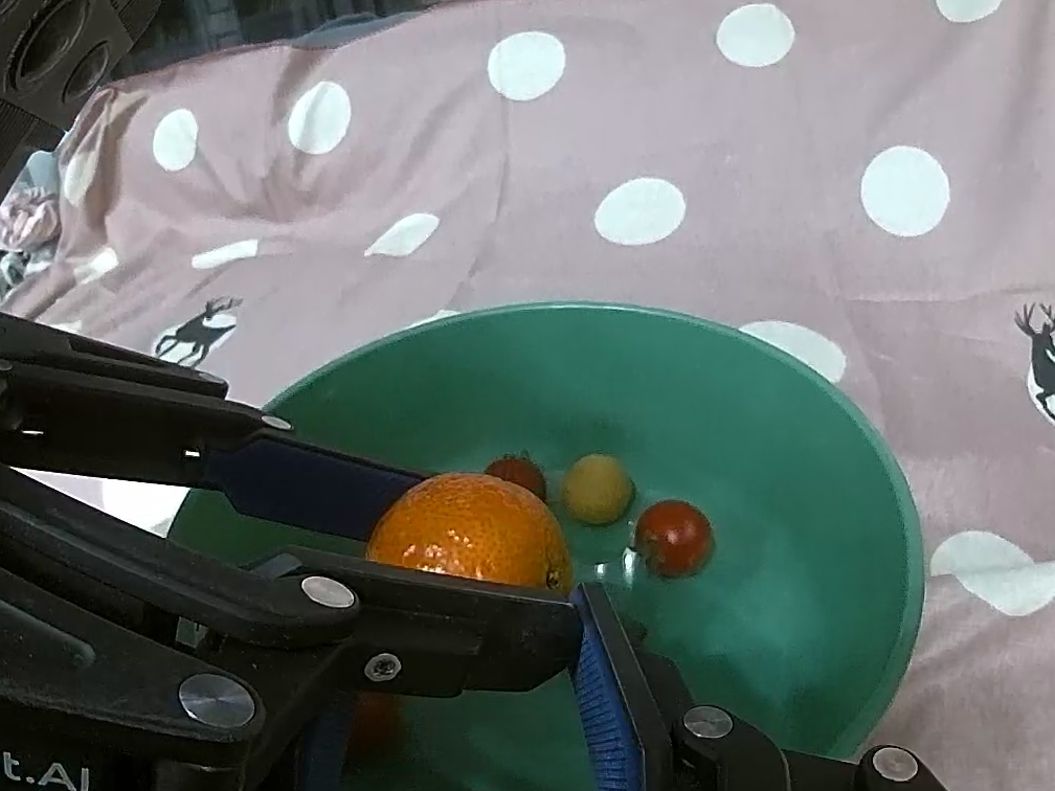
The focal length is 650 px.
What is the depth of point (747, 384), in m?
0.206
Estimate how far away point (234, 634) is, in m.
0.064
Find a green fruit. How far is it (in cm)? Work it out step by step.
Position in the image: (596, 486)
Edges: (572, 516), (622, 466)
Size in pixels = √((622 − 572)² + (516 − 466)²) = 71 px
Actual size ≈ 2.7 cm
Depth = focal length × actual size / size in pixels = 650 × 2.7 / 71 = 24.7 cm
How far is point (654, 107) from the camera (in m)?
0.456
